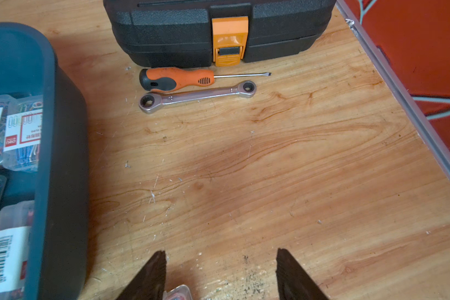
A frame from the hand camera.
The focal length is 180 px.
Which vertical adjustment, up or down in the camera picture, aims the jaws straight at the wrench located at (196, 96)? Up.
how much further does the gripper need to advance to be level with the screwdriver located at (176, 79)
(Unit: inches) 6 inches.
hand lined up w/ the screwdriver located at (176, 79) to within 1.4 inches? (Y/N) N.
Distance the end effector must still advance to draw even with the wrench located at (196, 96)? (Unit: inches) 6 inches.
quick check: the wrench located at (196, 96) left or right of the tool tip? Left.
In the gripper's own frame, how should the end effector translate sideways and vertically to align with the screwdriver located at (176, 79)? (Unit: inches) Left 2 inches; up 3 inches.
